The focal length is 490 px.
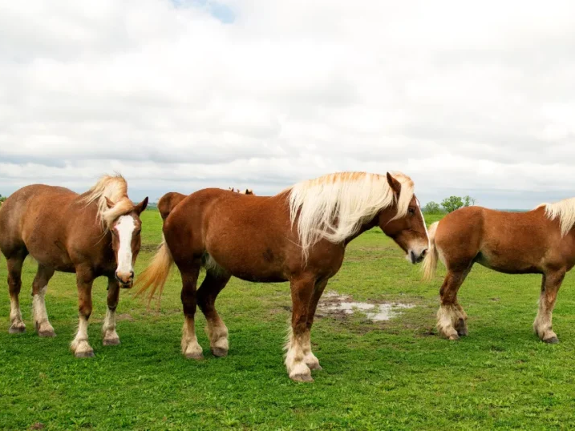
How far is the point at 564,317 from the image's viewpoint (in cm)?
749

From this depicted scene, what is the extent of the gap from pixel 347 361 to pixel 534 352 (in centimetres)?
228

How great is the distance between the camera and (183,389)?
458 centimetres

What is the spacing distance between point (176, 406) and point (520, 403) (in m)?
2.95

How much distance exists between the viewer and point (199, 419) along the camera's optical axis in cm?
391

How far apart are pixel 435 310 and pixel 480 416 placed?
435 centimetres

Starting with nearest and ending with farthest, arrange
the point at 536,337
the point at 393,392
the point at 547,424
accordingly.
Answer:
the point at 547,424 < the point at 393,392 < the point at 536,337

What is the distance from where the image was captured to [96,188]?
20.4 feet

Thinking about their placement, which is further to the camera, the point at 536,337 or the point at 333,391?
the point at 536,337

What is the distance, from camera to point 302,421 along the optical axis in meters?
3.84

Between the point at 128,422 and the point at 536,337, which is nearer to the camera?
the point at 128,422

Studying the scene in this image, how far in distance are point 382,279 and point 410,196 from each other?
667cm

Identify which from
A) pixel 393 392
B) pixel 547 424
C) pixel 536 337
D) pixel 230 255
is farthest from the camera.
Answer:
pixel 536 337

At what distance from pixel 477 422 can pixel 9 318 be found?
6.64 meters

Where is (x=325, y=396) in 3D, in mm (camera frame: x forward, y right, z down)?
(4310, 345, 1605)

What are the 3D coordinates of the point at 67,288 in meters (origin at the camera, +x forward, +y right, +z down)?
(9.94, -4.26, 1.43)

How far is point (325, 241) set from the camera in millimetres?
4836

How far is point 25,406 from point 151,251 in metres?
11.2

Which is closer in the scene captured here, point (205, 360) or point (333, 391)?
point (333, 391)

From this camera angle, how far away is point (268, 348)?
5922 millimetres

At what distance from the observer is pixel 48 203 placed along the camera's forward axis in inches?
254

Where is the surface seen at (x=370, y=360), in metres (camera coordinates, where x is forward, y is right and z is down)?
(5.42, 0.94, 1.63)

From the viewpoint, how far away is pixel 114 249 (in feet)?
17.5
